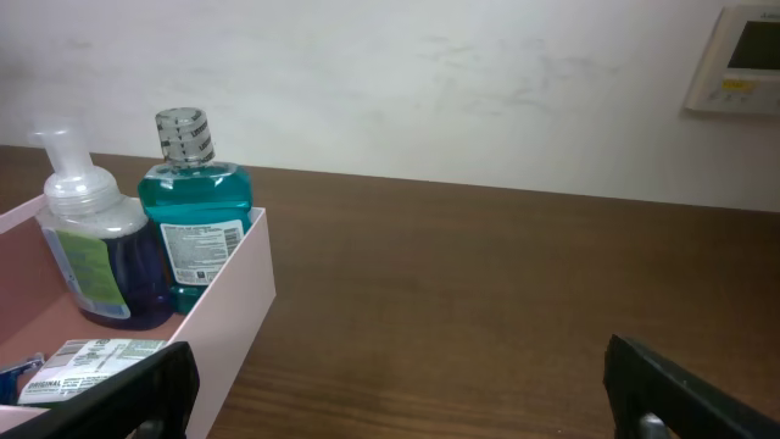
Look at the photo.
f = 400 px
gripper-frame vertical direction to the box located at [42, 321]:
Down.
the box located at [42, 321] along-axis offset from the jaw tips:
19.0 centimeters.
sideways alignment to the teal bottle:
Left by 13.8 centimeters.
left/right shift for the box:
Left by 29.2 centimeters.
